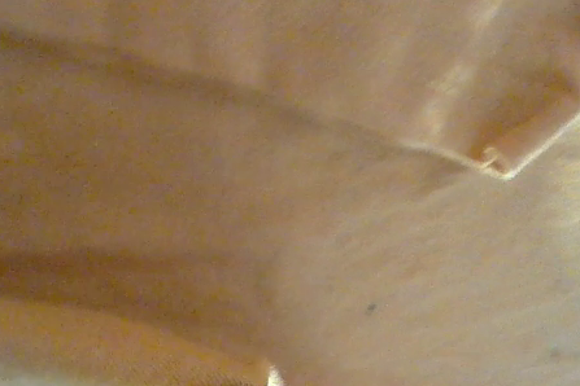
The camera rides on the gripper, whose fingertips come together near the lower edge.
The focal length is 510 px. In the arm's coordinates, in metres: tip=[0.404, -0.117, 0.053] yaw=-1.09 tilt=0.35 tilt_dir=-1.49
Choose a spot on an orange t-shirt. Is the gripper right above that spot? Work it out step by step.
Orange t-shirt: at (229, 174)
Going straight down, the gripper lands at: (209, 253)
Offset right in the image ≈ 0.006 m
Offset up in the image ≈ 0.022 m
Image right, in the arm's axes = (cos(yaw), sin(yaw)) = (cos(-1.09), sin(-1.09)) = (0.462, -0.887)
Image up, in the arm's axes = (-sin(yaw), cos(yaw)) = (0.887, 0.462)
Move = offset right × image right + offset up × image up = 0.006 × (0.462, -0.887) + 0.022 × (0.887, 0.462) = (0.022, 0.005) m
New position = tip + move = (0.404, -0.117) + (0.022, 0.005) = (0.426, -0.112) m
Length of the move = √(0.022² + 0.005²) = 0.023 m
Lined up (within 0.02 m)? 0.023 ≥ 0.02, so no
